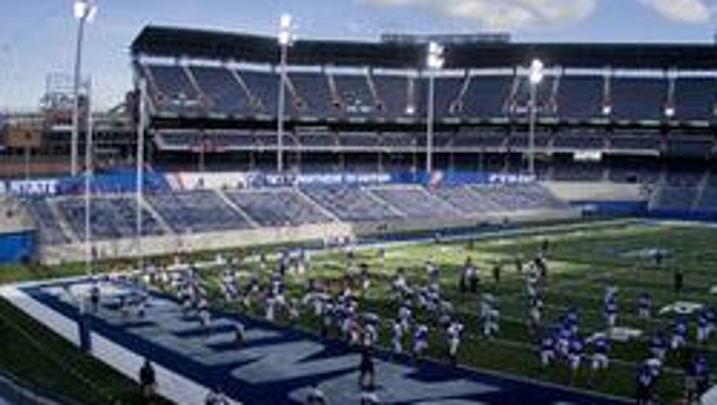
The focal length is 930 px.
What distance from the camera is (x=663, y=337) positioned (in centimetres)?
2641

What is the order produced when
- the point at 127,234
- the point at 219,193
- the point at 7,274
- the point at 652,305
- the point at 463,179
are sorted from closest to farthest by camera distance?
the point at 652,305
the point at 7,274
the point at 127,234
the point at 219,193
the point at 463,179

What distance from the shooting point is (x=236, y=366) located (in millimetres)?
24844

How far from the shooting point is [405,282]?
37.2m

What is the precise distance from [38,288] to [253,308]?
31.8 feet

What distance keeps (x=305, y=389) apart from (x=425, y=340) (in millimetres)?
5433

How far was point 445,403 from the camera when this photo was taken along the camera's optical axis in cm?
2106

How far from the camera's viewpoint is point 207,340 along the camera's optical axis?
1101 inches

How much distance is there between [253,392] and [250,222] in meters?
33.2

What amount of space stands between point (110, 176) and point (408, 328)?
30.2 metres

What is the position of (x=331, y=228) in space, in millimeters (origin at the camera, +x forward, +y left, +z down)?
(57819, 1547, 1604)

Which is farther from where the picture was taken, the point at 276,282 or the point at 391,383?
the point at 276,282

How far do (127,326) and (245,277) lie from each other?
32.0ft

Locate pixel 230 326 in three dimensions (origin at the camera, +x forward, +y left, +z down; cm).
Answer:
(2995, 389, 387)

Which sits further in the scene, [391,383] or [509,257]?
[509,257]

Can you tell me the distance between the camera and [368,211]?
63.2 m

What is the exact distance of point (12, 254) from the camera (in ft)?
147

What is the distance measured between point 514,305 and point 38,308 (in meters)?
16.1

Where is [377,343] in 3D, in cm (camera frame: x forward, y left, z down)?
(2714, -57, 409)

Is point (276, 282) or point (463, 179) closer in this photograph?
point (276, 282)

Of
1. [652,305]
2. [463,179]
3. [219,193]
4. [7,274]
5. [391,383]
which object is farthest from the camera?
[463,179]

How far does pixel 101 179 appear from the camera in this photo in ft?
175

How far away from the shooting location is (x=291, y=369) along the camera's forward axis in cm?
2447
